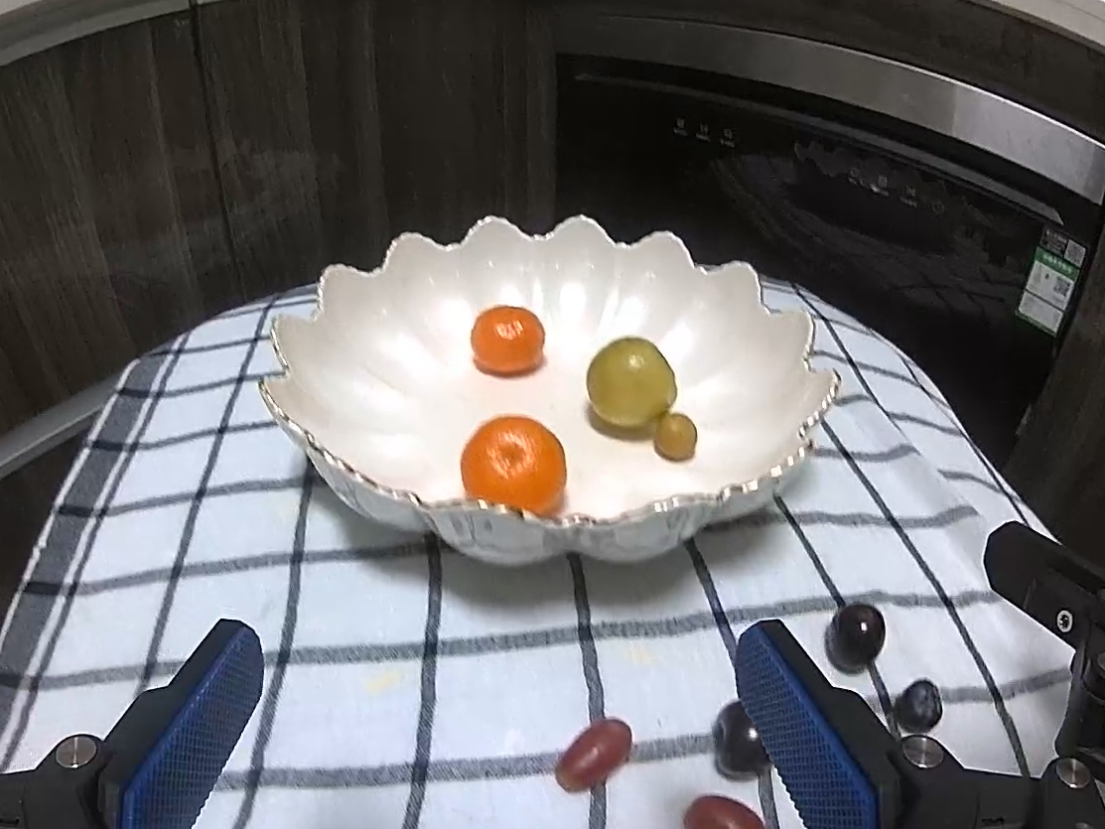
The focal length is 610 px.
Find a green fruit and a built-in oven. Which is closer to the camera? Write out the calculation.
Green fruit: at (630, 382), depth ≈ 30.0 cm
Built-in oven: at (922, 203), depth ≈ 39.8 cm
Depths: 30.0 < 39.8
Answer: green fruit
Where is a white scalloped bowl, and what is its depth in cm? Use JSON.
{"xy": [376, 391], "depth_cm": 34.5}
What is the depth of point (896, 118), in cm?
37.9
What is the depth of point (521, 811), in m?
0.179
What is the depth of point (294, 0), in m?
0.414
